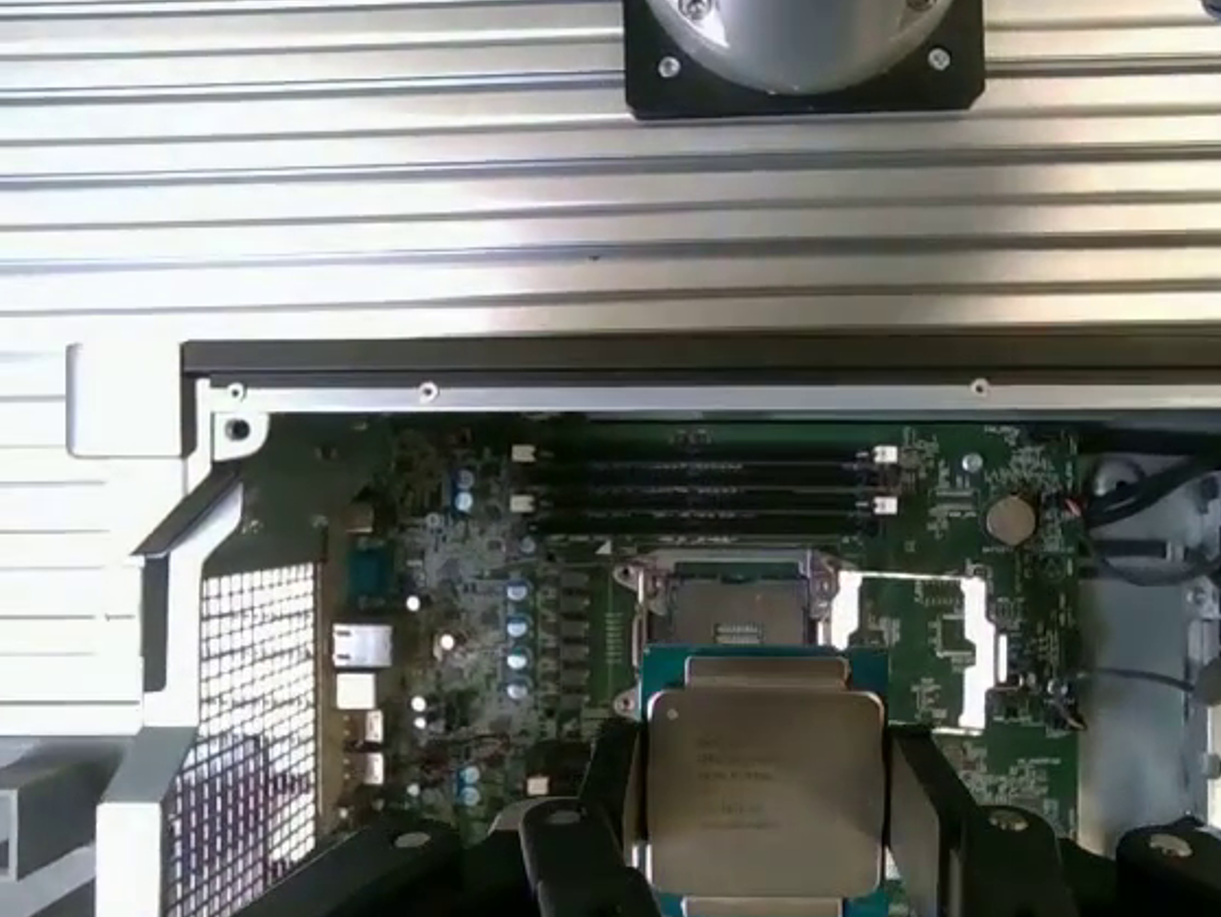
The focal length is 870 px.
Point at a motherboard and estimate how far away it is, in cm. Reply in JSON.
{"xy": [543, 552], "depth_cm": 36.8}
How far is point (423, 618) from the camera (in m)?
0.366
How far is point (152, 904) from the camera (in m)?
0.220
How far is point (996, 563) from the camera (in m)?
0.365
